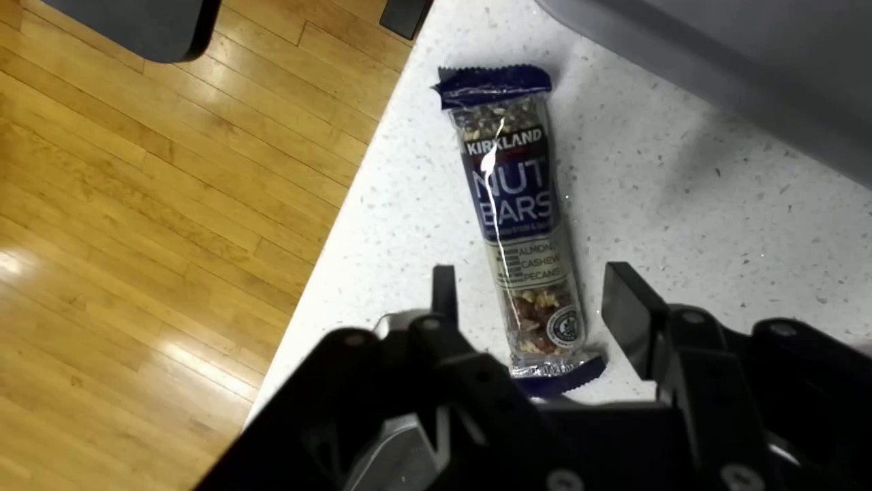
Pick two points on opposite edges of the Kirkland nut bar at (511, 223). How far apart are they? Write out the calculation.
Actual span ≈ 14.5 cm
Edges: (490, 69), (533, 376)
Apparent span = sqrt((533 - 490)^2 + (376 - 69)^2) = 310 px
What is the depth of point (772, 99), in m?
0.177
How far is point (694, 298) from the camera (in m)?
0.229
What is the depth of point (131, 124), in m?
1.254
